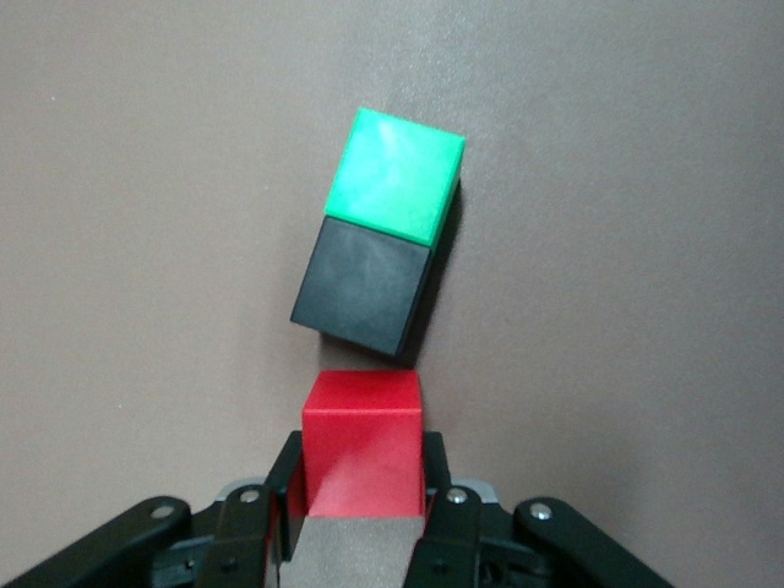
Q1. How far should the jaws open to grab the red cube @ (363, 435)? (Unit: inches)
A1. 1.3

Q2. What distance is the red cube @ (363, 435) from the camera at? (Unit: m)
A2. 0.135

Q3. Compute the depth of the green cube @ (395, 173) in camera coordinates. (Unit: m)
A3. 0.153

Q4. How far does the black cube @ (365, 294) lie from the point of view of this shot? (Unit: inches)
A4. 6.0

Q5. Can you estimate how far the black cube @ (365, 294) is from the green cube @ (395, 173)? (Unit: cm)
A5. 4.0

